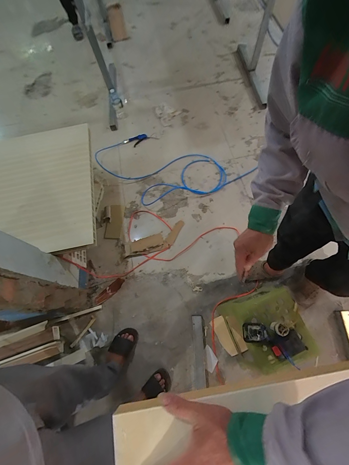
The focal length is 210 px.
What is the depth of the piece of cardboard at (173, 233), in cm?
134.1
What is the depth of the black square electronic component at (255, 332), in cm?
81.7
